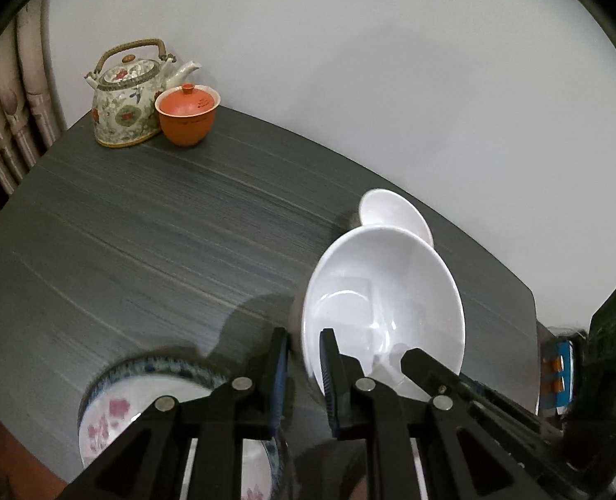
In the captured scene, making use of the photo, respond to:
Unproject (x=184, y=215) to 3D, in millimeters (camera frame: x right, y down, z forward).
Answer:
(-143, -42, 268)

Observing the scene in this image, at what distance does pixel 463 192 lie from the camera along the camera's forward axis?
1.429 feet

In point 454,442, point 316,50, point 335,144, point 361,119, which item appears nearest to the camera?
point 454,442

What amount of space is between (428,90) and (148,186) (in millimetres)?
417

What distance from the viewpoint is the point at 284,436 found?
0.652 ft

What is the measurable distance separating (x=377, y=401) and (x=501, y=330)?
0.497 meters

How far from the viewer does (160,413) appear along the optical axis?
5.5 centimetres

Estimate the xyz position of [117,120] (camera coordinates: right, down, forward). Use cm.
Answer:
(-25.7, -18.3, 23.8)

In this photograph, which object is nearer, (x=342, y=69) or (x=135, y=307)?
(x=135, y=307)

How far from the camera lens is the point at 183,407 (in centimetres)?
6.4

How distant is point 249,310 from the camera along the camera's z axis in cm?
24.8

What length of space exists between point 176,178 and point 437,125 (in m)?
0.400

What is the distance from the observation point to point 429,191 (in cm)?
45.8

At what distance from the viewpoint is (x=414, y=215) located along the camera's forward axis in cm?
32.1

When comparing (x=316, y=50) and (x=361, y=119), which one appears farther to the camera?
(x=361, y=119)

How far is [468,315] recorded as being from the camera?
1.174 feet

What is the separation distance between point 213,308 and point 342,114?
34.7cm

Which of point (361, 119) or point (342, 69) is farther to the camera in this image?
point (361, 119)

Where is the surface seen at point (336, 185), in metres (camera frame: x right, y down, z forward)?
(0.042, -0.098, 0.371)

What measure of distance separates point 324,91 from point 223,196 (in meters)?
0.229

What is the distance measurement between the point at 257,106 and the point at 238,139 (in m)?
0.088

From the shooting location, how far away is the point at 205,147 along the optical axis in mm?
322

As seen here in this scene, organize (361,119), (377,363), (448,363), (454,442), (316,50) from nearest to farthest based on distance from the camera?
(454,442) < (448,363) < (377,363) < (316,50) < (361,119)
